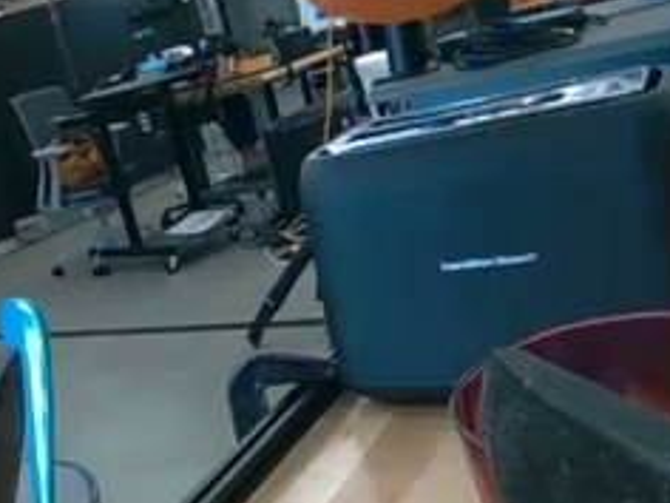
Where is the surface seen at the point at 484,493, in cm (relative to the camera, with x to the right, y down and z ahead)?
(3.5, 6.0, 23.9)

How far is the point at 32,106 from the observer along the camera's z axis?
4712 millimetres

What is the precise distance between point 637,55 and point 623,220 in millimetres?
546

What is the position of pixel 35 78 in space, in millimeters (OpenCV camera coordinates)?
(-1725, -999, 5083)

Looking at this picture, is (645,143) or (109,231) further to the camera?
(109,231)

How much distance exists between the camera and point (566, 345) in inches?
11.04

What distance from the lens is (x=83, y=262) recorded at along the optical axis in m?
4.975

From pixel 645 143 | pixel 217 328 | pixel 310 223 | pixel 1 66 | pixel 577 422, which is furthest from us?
pixel 1 66

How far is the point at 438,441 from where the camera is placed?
571 millimetres

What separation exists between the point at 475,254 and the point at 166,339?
3.129 metres

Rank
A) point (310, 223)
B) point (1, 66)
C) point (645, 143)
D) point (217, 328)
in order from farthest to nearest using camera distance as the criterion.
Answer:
1. point (1, 66)
2. point (217, 328)
3. point (310, 223)
4. point (645, 143)

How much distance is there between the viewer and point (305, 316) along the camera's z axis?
3520 mm

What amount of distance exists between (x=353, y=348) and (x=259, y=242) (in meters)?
3.912

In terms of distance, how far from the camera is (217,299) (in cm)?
387.0

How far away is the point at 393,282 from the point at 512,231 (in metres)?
0.081

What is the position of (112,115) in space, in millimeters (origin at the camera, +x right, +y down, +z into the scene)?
(-1097, -669, 4398)

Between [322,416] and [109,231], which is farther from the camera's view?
[109,231]

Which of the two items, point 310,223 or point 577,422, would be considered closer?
point 577,422

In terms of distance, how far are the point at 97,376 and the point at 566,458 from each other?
11.184 ft

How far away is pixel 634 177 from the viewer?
528 mm

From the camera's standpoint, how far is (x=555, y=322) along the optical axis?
0.564m

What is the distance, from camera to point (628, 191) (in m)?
0.531

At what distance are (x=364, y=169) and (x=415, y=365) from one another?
13.0 centimetres
